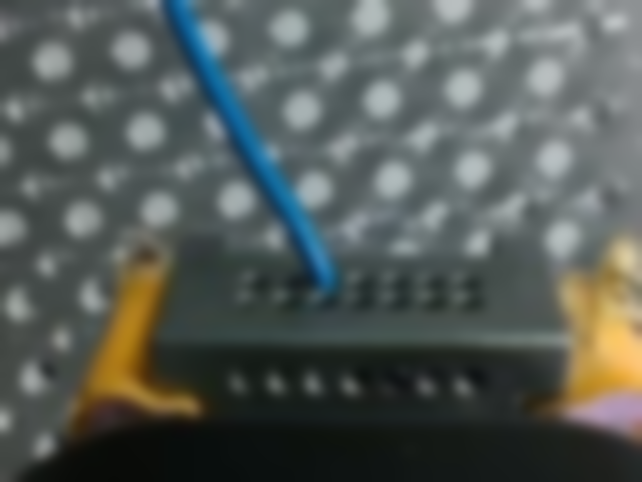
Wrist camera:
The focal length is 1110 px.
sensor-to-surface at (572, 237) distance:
274mm
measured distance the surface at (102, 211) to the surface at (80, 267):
16mm
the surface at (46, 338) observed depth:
294mm
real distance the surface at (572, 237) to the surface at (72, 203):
126mm
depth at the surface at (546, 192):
272mm
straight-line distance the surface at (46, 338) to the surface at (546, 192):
134mm
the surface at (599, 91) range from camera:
266mm
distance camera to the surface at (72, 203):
286mm
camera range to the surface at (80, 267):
289mm
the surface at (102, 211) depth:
286mm
